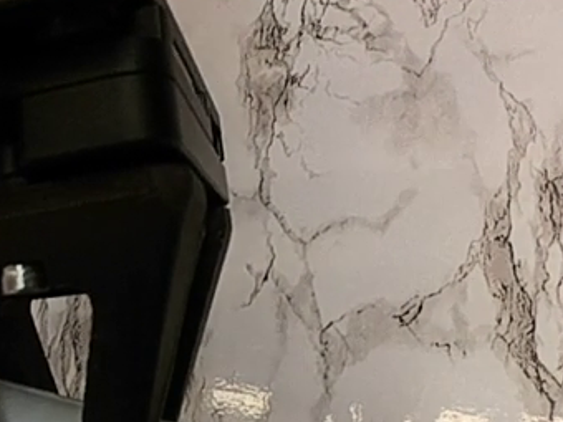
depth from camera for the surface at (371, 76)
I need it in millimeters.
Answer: Somewhere near 274 mm.
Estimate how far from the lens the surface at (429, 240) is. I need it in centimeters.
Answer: Looks like 23.1 cm.
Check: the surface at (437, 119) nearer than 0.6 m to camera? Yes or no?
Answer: Yes
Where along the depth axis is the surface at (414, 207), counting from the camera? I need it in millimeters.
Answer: Roughly 240 mm.
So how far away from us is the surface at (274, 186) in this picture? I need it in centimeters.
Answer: Around 27.2 cm.
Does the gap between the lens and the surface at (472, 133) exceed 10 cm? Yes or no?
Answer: Yes
